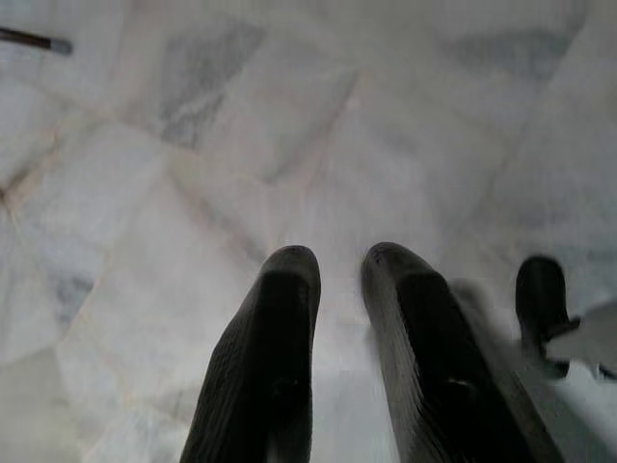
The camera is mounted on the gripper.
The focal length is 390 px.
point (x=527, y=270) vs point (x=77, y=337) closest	Point (x=527, y=270).
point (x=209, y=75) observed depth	70cm.
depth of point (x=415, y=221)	65cm.
